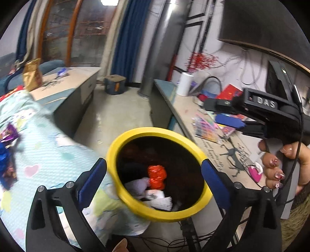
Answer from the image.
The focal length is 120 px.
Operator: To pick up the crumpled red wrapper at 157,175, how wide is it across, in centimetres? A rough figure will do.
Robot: 6 centimetres.
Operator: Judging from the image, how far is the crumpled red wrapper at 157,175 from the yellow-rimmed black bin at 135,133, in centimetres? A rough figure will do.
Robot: 18 centimetres.
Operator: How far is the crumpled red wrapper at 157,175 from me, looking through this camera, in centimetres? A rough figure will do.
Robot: 39 centimetres.
